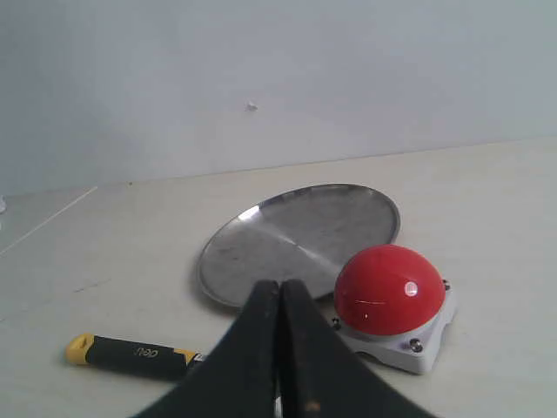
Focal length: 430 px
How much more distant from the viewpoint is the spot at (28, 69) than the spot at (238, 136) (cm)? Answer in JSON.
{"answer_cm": 13.5}
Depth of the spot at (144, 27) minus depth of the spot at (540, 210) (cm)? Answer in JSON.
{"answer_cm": 30.5}
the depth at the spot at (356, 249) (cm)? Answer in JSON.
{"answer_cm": 49.0}
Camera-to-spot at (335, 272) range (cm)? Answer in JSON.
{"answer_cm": 46.7}
